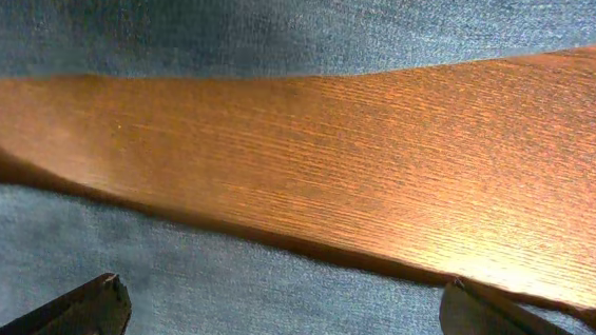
Pixel column 410, row 234 appears at a camera distance of 17.5 centimeters.
The distance between the camera and pixel column 8, row 188 comes out to 19.7 centimeters.
The estimated depth of pixel column 313, row 23 from the camera is 16.4 centimeters.
From the viewpoint of this photo, pixel column 271, row 310 is 19.1 centimeters away.
Relative to the camera, pixel column 139, row 295 sits at a depth of 19.9 centimeters.
From the viewpoint of this photo, pixel column 71, row 201 is 19.4 centimeters away.
The camera is separated from pixel column 361, row 169 by 17.3 centimeters.
Pixel column 139, row 295 and pixel column 271, row 310 sit about 8.0 centimeters from each other.
